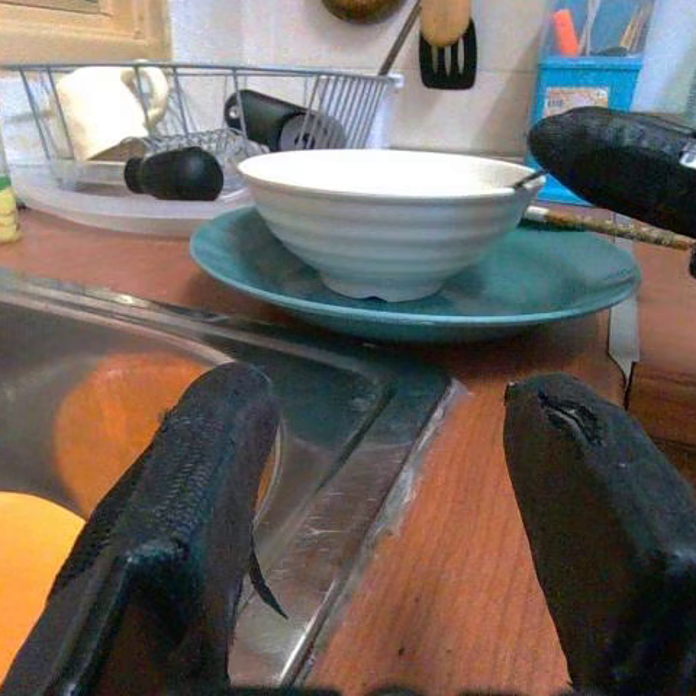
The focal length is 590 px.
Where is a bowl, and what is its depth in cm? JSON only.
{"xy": [389, 224], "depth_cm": 26.1}
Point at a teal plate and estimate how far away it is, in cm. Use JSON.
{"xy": [537, 279], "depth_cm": 34.1}
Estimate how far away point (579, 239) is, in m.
0.357
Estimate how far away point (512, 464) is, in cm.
10.0
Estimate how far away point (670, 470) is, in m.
0.069
